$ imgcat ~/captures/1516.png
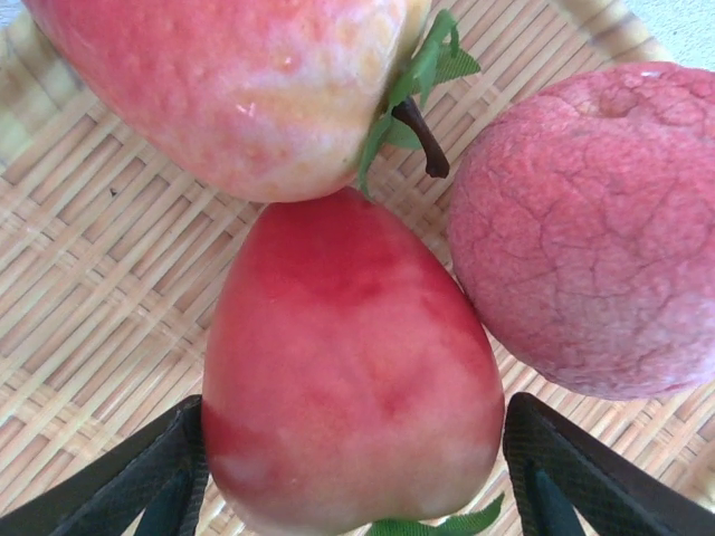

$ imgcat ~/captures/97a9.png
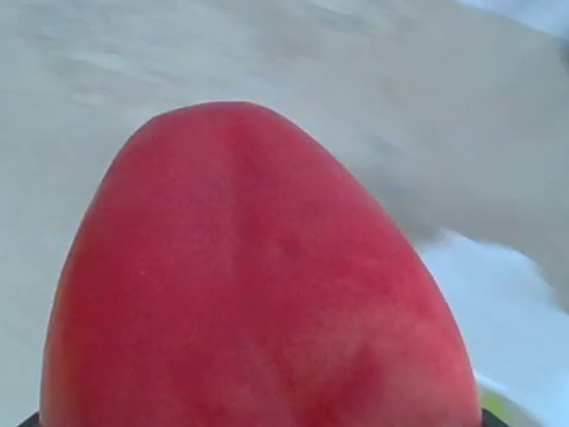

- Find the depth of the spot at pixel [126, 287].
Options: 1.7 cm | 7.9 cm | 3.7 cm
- 7.9 cm
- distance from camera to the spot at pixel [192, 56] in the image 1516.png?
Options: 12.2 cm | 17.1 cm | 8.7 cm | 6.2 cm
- 6.2 cm
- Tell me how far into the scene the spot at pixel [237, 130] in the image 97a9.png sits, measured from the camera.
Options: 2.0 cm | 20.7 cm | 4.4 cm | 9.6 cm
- 9.6 cm
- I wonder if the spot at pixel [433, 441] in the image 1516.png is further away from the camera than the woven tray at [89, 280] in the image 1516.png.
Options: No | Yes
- No
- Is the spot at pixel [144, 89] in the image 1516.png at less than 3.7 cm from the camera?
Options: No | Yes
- No
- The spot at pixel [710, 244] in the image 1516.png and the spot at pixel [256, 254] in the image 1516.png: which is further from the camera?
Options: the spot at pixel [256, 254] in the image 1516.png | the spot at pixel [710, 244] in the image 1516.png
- the spot at pixel [256, 254] in the image 1516.png
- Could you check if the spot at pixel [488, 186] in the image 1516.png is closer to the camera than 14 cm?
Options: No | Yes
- Yes
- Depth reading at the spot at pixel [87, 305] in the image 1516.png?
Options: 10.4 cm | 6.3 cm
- 10.4 cm
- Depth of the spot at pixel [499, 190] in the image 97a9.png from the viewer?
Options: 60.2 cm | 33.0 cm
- 60.2 cm
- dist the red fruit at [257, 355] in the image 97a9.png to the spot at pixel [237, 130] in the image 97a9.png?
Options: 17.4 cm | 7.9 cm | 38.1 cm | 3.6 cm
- 3.6 cm
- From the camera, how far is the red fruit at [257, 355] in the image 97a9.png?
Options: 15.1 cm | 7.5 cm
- 7.5 cm
